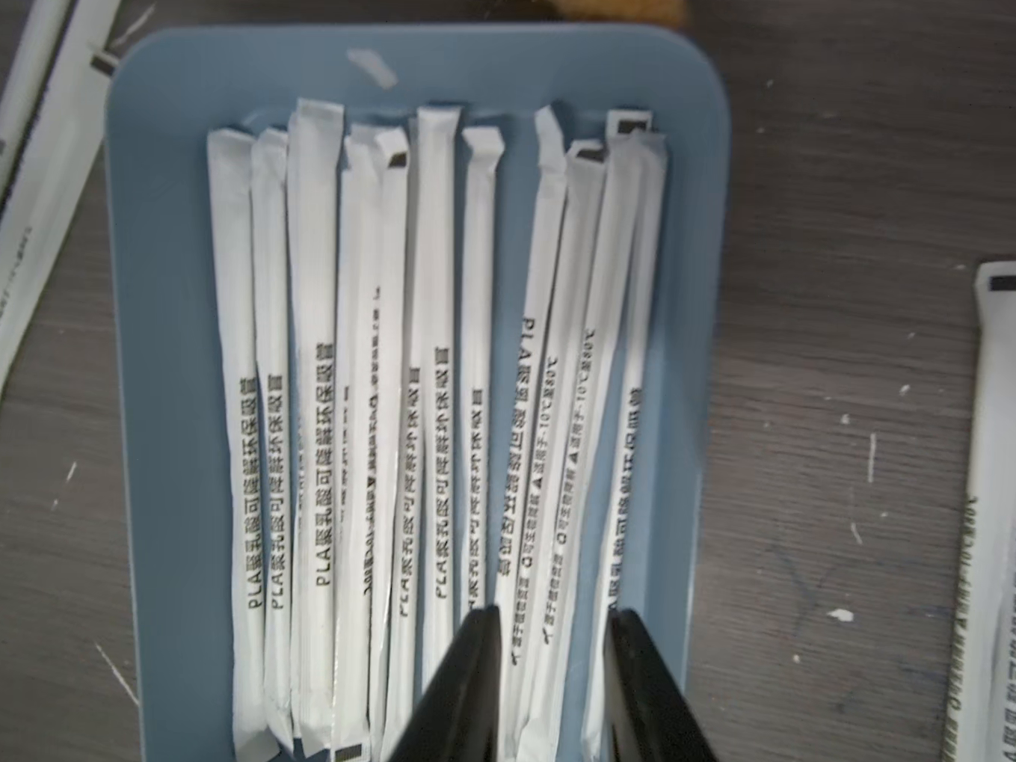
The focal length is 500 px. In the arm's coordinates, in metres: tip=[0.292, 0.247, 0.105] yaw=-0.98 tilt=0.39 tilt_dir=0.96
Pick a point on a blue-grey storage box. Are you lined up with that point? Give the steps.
Blue-grey storage box: at (201, 78)
Spot straight below the gripper: (606, 471)
Offset right in the image ≈ -0.127 m
Offset up in the image ≈ 0.121 m
Image right, in the arm's axes = (cos(yaw), sin(yaw)) = (cos(-0.98), sin(-0.98)) = (0.557, -0.830)
Image up, in the arm's axes = (-sin(yaw), cos(yaw)) = (0.830, 0.557)
Move = offset right * image right + offset up * image up = -0.127 * (0.557, -0.830) + 0.121 * (0.830, 0.557) = (0.030, 0.173) m
Goal = tip + move = (0.292, 0.247) + (0.030, 0.173) = (0.322, 0.420) m
Length of the move = sqrt(0.030^2 + 0.173^2) = 0.176 m
Lined up (within 0.02 m)? 0.176 >= 0.02, so no
